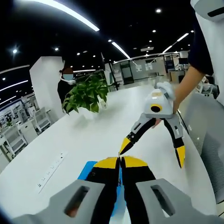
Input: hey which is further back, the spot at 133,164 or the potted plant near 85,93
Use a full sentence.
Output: Of the pair the spot at 133,164 and the potted plant near 85,93, the one farther out is the potted plant near 85,93.
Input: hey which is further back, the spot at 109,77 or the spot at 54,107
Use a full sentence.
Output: Of the pair the spot at 109,77 and the spot at 54,107, the one farther out is the spot at 54,107.
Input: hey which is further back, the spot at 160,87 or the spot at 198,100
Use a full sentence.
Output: Of the pair the spot at 160,87 and the spot at 198,100, the one farther out is the spot at 198,100.
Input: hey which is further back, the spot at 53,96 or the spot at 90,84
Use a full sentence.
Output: Of the pair the spot at 53,96 and the spot at 90,84, the one farther out is the spot at 53,96.
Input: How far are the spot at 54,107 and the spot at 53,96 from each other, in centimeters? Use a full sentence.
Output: The actual distance between the spot at 54,107 and the spot at 53,96 is close to 33.0 centimetres.
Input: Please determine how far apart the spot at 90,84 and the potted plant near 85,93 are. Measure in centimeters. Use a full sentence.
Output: The potted plant near 85,93 lies at a distance from the spot at 90,84 of about 10.8 centimetres.
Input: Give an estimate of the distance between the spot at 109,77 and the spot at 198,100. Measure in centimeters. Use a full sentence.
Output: The 3D distance between the spot at 109,77 and the spot at 198,100 comes to 186.4 centimetres.
